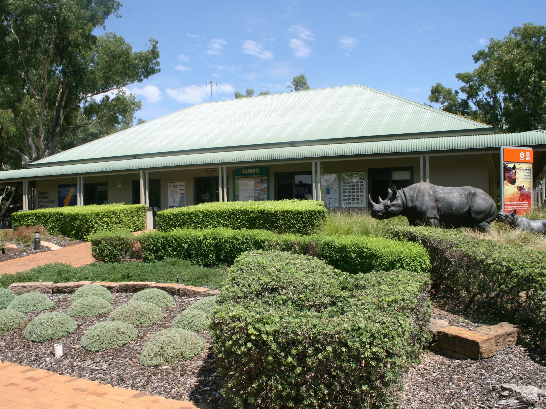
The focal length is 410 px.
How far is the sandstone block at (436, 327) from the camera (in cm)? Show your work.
Edges: (436, 319), (436, 341)
Real size ≈ 24.6 cm
Size in the image = 341 − 319 = 22 px
Depth = focal length × real size ÷ size in the image = 410 × 24.6 ÷ 22 = 458.5 cm
